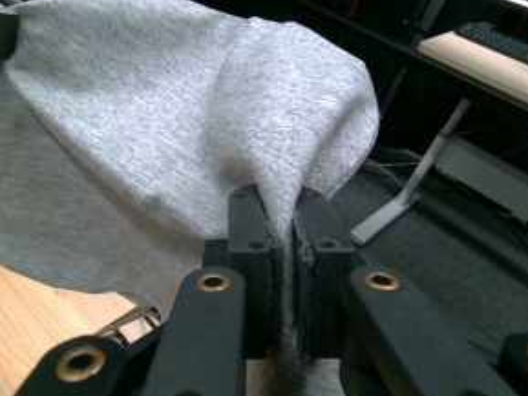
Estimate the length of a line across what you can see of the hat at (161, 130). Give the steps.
Actual size: about 13.5 cm
Edges: (125, 291), (191, 2)
Apparent size = sqrt((191 - 125)^2 + (291 - 2)^2) = 296 px
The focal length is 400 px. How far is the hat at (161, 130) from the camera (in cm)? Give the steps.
Distance = focal length * actual size / apparent size = 400 * 13.5 / 296 = 18.2 cm
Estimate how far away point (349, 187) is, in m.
1.779
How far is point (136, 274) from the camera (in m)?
0.179
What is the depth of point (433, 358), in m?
0.053
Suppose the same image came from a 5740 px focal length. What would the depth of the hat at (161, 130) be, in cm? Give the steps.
Distance = focal length * actual size / apparent size = 5740 * 13.5 / 296 = 261.8 cm
